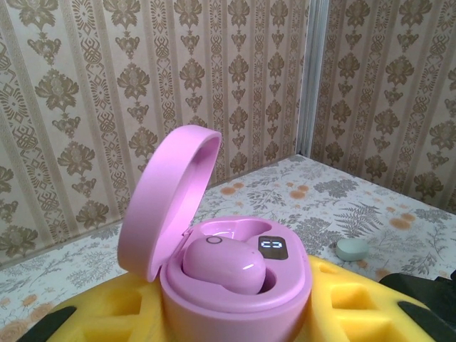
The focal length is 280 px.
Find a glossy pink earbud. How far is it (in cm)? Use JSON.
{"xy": [225, 261], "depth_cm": 6.4}
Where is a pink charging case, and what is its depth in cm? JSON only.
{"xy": [203, 311], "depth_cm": 5.7}
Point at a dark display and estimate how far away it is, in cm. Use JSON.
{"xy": [271, 246], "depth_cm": 8.3}
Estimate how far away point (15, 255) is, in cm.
54.9
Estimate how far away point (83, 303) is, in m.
0.06
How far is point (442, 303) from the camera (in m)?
0.18
